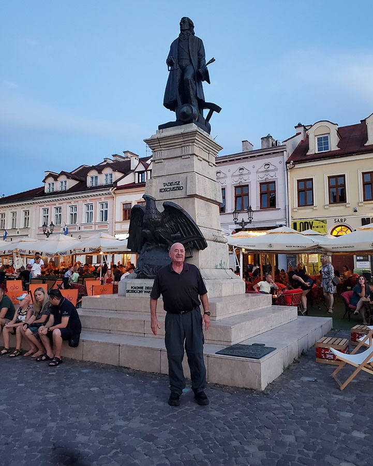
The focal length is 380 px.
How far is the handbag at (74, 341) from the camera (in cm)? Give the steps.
Endpoints: (75, 334), (75, 347)
Physical size ≈ 20.6 cm
Size in the image = 347 - 334 = 13 px
Distance = focal length × physical size / size in the image = 380 × 20.6 / 13 = 602.2 cm
